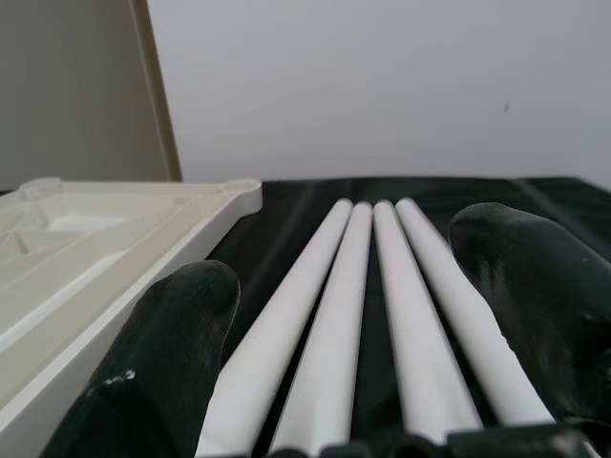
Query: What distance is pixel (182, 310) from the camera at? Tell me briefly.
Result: About 7.2 centimeters.
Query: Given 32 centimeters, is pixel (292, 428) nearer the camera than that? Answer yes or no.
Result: yes
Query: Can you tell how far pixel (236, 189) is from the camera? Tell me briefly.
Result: Maybe 54.0 centimeters.
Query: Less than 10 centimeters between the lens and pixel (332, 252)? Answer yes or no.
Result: no
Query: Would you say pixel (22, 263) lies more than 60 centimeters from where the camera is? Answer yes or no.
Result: no
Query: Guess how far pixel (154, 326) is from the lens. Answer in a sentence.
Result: The depth is 6.6 centimeters.
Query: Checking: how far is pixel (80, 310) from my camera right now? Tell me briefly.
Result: Looks like 27.1 centimeters.
